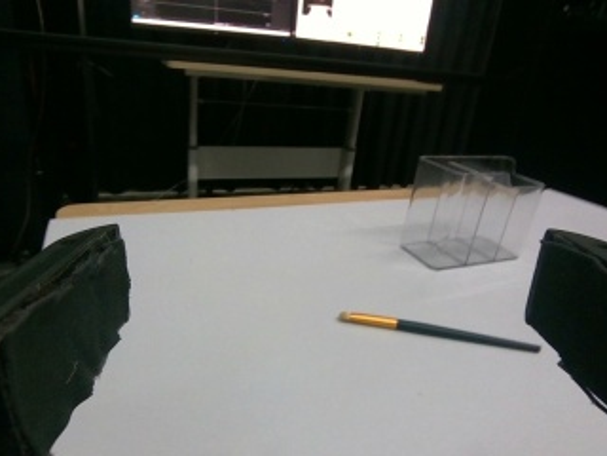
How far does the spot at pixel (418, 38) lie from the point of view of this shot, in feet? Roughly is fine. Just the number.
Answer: 6
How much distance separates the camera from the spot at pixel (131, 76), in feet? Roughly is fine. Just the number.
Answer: 6
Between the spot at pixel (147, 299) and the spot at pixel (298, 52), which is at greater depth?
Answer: spot at pixel (298, 52)
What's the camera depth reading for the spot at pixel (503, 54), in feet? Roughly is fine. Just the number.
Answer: 5
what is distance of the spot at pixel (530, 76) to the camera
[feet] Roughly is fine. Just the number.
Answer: 5
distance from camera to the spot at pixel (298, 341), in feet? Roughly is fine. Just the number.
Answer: 1
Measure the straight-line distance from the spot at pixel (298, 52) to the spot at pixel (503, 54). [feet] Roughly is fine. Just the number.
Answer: 3
